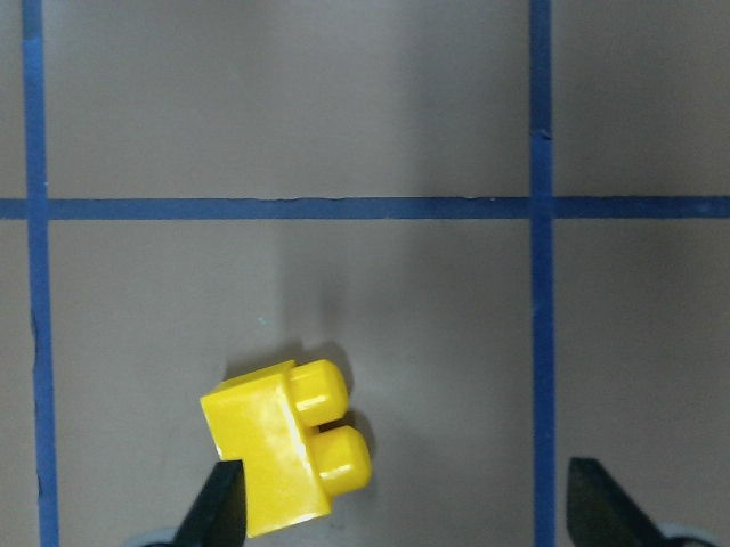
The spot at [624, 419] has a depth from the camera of 9.5in.
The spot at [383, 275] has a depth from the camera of 9.6in.
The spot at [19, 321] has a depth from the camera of 9.9in.
